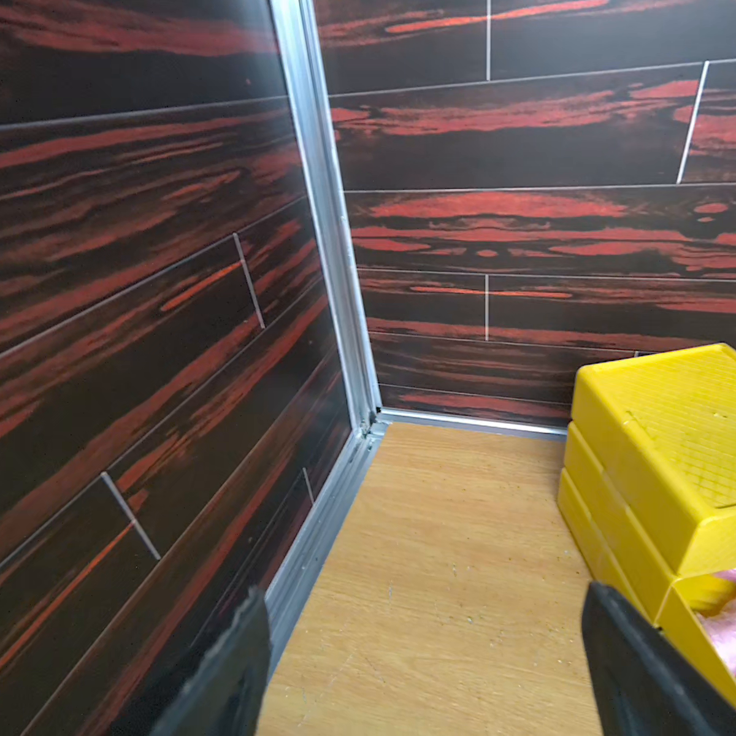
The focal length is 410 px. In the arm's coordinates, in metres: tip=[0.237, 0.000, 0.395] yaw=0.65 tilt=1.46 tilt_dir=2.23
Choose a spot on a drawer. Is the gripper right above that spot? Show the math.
Drawer: at (726, 461)
Going straight down, the gripper lands: below the picture
Gap right in the picture: about 0.249 m
Gap up in the picture: about 0.200 m
Picture right, in the arm's axes = (cos(yaw), sin(yaw)) = (cos(0.65), sin(0.65)) = (0.796, 0.605)
Picture up, in the arm's axes = (-sin(yaw), cos(yaw)) = (-0.605, 0.796)
Move = gap right * picture right + gap up * picture up = 0.249 * (0.796, 0.605) + 0.200 * (-0.605, 0.796) = (0.077, 0.310) m
New position = tip + move = (0.237, 0.000) + (0.077, 0.310) = (0.314, 0.310) m
Distance to move = sqrt(0.077^2 + 0.310^2) = 0.319 m
Lined up (within 0.02 m)? 0.319 >= 0.02, so no
